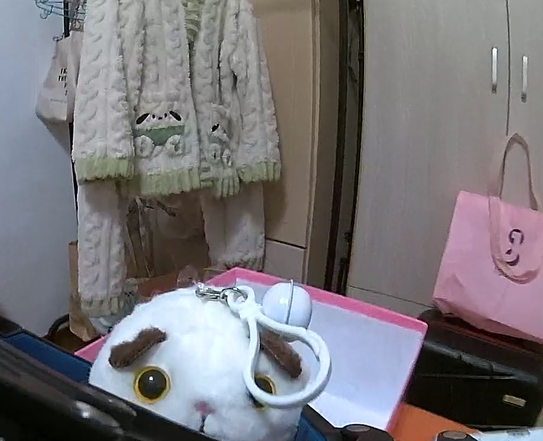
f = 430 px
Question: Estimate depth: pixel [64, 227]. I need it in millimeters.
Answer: About 1503 millimeters

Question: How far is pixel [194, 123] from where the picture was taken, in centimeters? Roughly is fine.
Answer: About 101 centimeters

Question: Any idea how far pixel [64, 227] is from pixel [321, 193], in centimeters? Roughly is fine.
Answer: About 93 centimeters

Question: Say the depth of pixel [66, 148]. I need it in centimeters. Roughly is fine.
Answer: About 145 centimeters

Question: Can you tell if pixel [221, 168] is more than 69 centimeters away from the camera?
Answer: Yep

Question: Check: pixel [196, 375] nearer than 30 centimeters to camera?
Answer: Yep

